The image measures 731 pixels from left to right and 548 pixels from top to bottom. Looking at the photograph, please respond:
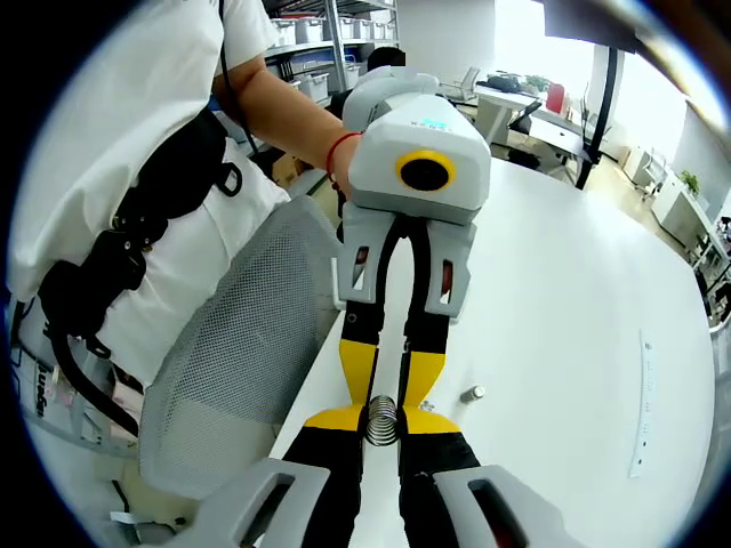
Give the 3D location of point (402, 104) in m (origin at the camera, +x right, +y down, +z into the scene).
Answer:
(0.013, -0.089, 0.089)

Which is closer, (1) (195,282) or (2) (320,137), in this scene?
(1) (195,282)

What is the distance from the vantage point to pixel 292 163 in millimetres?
1542

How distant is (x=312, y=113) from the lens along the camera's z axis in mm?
190

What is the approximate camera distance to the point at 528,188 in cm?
48.4

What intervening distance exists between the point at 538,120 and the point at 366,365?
3.603 feet

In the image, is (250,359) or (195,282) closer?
(195,282)

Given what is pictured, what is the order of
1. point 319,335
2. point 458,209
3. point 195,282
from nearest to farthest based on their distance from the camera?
1. point 458,209
2. point 195,282
3. point 319,335

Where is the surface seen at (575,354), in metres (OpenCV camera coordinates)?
(0.307, 0.096, 0.271)

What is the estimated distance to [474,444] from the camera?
0.236 m

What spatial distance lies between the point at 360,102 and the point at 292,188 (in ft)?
5.828

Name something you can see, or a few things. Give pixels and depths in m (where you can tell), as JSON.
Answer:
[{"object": "loose pin", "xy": [471, 394], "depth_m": 0.236}, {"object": "grey mesh chair", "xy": [229, 378]}, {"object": "spring", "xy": [380, 418], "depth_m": 0.102}]

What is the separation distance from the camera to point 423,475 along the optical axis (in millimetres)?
58

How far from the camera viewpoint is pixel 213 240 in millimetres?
180

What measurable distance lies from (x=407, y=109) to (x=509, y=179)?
574 mm

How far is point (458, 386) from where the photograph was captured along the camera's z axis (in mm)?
280

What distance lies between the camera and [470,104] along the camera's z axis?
302.8 cm

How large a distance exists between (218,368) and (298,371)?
0.123 meters
